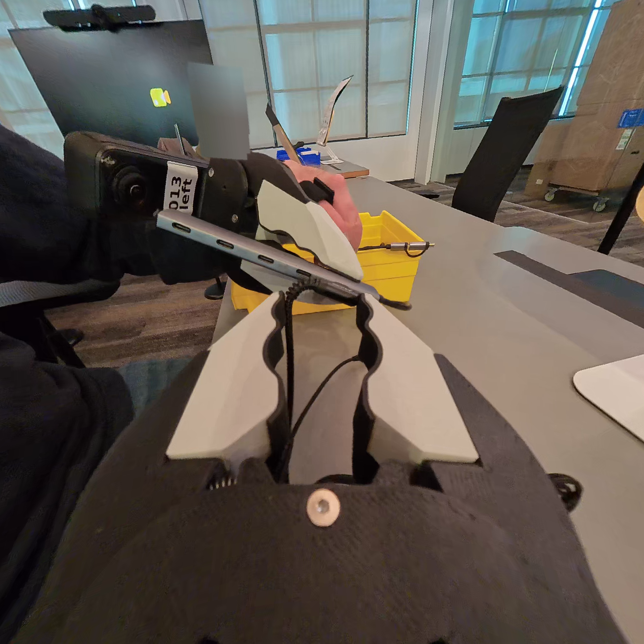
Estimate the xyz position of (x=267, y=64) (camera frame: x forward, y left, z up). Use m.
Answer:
(3.926, 0.787, 3.745)

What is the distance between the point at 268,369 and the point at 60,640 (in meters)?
0.06

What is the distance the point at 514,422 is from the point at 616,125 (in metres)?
3.89

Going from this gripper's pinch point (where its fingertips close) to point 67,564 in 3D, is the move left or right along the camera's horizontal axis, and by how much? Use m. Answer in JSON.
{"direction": "left", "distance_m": 0.043}

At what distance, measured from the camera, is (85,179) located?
0.469 ft

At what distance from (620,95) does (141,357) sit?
443.3cm

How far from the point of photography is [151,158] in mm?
163

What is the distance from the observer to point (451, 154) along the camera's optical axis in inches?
186.30

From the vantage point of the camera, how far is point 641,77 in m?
2.30

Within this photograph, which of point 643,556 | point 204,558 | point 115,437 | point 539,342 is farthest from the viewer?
point 539,342

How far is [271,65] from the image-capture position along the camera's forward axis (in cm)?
394.3

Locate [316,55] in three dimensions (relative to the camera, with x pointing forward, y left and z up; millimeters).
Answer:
(3975, 76, 3916)

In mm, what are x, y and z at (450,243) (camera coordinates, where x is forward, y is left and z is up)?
(656, -312, 192)

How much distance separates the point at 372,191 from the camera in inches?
51.66

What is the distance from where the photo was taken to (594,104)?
2.65 metres

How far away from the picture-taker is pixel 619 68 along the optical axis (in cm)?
242.8

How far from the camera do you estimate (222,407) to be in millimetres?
73

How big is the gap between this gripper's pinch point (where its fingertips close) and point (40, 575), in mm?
279

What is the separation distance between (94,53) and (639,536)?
429.1 centimetres

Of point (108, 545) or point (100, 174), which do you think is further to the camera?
point (100, 174)

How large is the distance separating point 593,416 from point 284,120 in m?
5.31

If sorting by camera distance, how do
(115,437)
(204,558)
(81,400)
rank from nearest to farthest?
(204,558) → (115,437) → (81,400)

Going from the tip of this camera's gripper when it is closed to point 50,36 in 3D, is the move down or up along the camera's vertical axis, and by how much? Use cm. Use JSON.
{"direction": "up", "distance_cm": 257.3}

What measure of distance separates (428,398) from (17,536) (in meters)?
0.30

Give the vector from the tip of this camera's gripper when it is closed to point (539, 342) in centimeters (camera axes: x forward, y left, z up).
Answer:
(19.5, -28.0, -4.2)

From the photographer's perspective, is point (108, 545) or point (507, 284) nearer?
point (108, 545)

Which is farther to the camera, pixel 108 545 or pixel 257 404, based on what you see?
pixel 257 404
